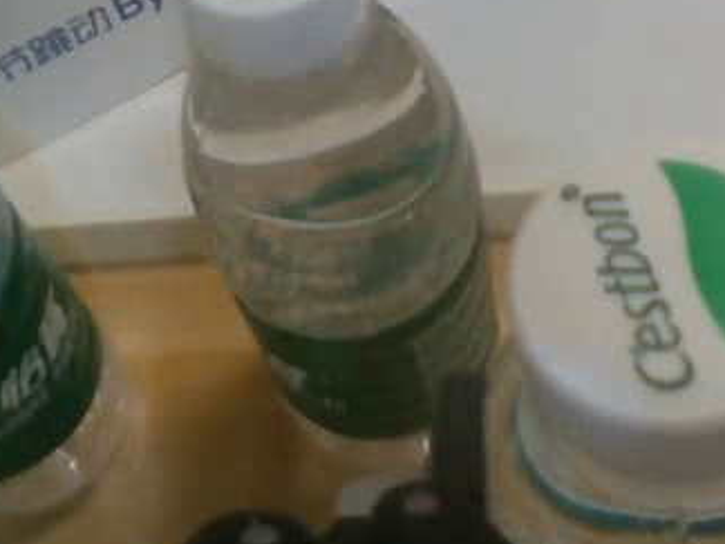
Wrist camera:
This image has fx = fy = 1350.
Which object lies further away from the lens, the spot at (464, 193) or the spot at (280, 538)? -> The spot at (464, 193).
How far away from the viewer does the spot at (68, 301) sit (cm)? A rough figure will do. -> About 35 cm.
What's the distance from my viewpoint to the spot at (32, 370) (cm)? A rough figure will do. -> About 33 cm.
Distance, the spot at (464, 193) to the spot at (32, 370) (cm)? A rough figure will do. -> About 12 cm.
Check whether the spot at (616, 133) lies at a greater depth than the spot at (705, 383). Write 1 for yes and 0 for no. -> 1
